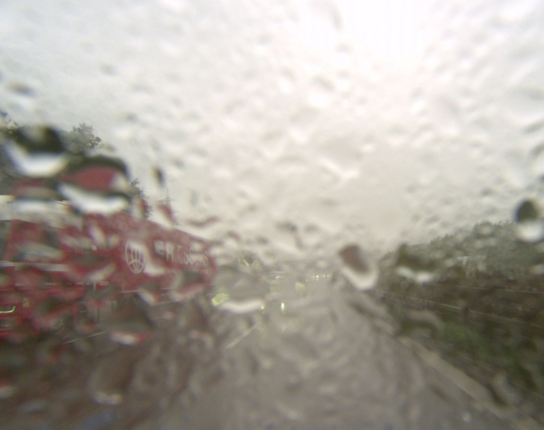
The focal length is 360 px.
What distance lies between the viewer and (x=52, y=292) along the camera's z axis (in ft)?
32.5

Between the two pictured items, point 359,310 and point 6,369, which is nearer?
point 6,369

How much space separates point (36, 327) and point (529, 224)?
58896 millimetres

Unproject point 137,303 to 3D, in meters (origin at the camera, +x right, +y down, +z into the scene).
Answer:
(-4.66, 3.19, 12.98)

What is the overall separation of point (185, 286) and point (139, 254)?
15.1 feet

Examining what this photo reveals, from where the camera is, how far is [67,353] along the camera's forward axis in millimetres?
8569

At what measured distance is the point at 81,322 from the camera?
1060 centimetres

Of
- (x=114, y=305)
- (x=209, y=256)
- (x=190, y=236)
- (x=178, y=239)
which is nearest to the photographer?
(x=114, y=305)

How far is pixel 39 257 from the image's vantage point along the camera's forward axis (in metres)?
9.39

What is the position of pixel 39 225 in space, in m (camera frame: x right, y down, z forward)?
(-5.82, 0.39, 10.03)

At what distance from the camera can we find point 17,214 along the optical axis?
9.55m

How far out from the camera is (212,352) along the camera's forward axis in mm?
7721

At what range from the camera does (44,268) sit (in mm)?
9840

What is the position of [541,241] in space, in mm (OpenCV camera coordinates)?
(37226, 3596, 45946)

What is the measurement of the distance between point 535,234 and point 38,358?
56.1 meters

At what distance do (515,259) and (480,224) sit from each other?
28006mm

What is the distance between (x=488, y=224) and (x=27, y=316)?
79831 mm

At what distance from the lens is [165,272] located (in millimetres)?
16565

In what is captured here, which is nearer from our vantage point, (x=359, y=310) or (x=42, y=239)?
(x=42, y=239)

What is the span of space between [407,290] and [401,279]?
1.23 meters

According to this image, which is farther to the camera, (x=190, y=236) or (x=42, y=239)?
(x=190, y=236)

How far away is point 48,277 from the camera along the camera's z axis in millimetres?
9859

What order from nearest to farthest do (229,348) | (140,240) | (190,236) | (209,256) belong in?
(229,348) → (140,240) → (190,236) → (209,256)
